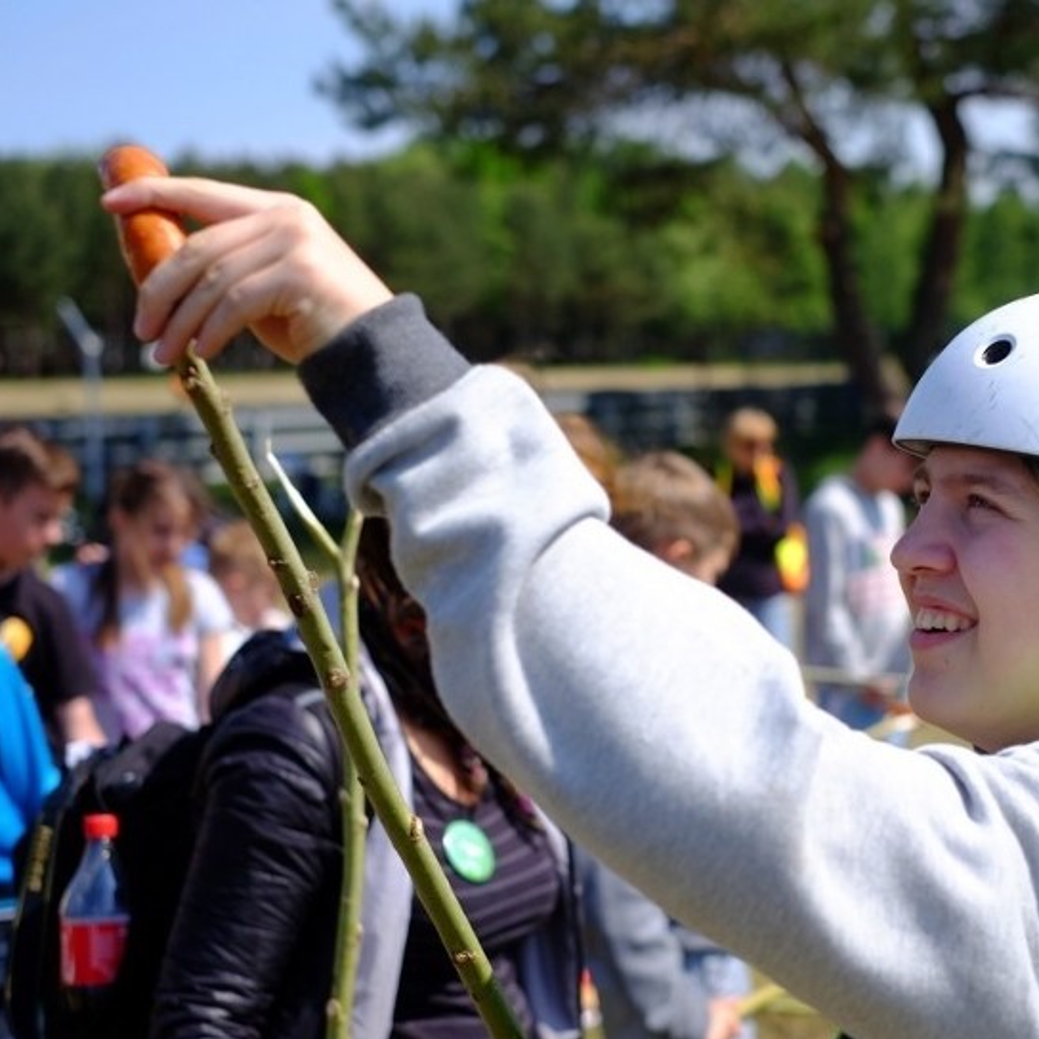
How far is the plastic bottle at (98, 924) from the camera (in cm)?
243.4
